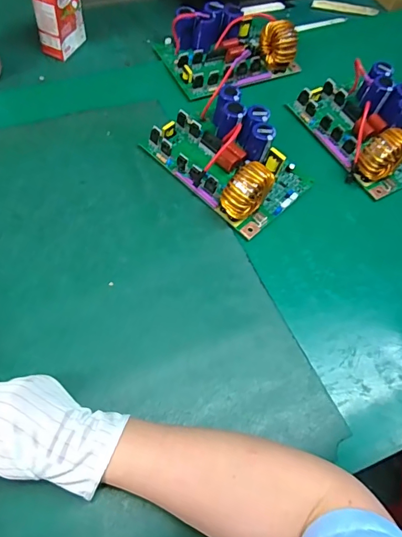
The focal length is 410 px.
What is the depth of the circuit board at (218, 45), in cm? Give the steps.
Opposite edges: (160, 60), (291, 23)
Physical span ≈ 20.7 cm
Apparent span = √((291 - 160)² + (60 - 23)²) = 136 px
Depth = focal length · physical span / apparent span = 410 · 20.7 / 136 = 62.4 cm
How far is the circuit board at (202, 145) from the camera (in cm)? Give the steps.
Opposite edges: (181, 109), (284, 212)
Physical span ≈ 18.4 cm
Apparent span = √((284 - 181)² + (212 - 109)²) = 146 px
Depth = focal length · physical span / apparent span = 410 · 18.4 / 146 = 51.7 cm
